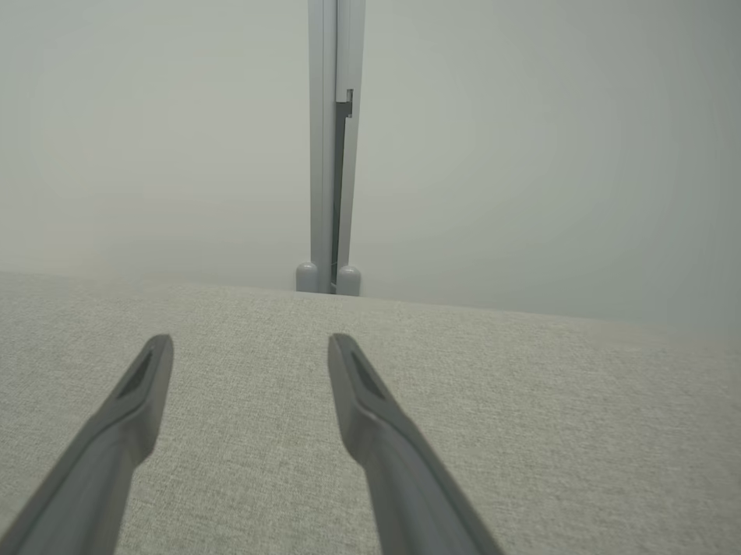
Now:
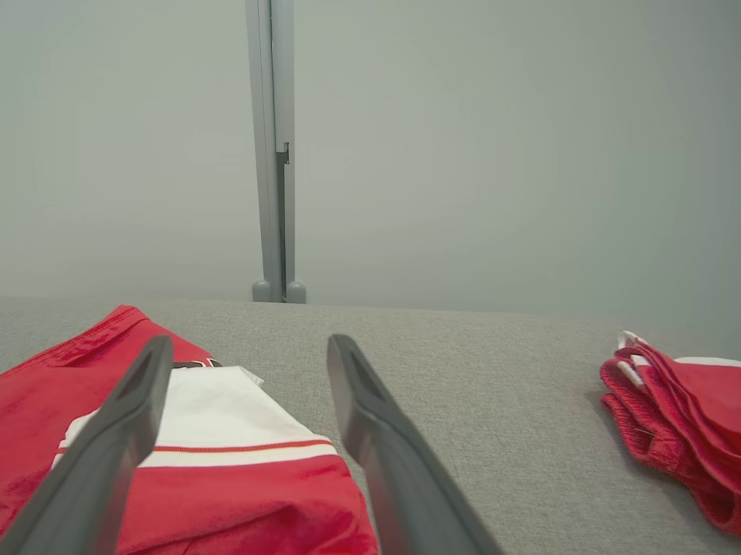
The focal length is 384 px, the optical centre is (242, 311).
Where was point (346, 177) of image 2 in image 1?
[424, 136]
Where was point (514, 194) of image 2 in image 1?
[649, 162]
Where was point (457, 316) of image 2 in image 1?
[598, 327]
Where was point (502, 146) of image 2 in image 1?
[641, 97]
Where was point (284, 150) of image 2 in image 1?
[346, 100]
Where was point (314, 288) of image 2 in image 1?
[369, 273]
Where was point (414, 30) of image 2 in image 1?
out of view
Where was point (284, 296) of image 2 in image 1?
[333, 283]
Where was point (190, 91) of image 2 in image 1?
[232, 26]
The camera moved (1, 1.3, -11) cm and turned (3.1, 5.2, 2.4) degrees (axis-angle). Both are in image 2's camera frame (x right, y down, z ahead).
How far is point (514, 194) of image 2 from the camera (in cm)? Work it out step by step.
Same point in image 1: (649, 162)
Lens distortion: too large to triangulate
Depth by eye ≈ 60.5 cm
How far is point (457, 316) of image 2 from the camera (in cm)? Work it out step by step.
Same point in image 1: (598, 327)
Lens distortion: too large to triangulate
Depth by eye ≈ 41.7 cm
